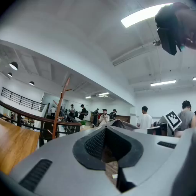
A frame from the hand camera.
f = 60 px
Operator: How far does pixel (x=90, y=134) lie from the point of view of this shot? Answer in a sentence.
Robot: It's 7.6 cm away.
Operator: Camera-to-pixel (x=118, y=136) range? Tell me briefly.
Robot: 7.0 cm, roughly.
Operator: What is the distance between the camera and pixel (x=138, y=137)? Answer in a sentence.
Robot: I'd say 5.3 cm.
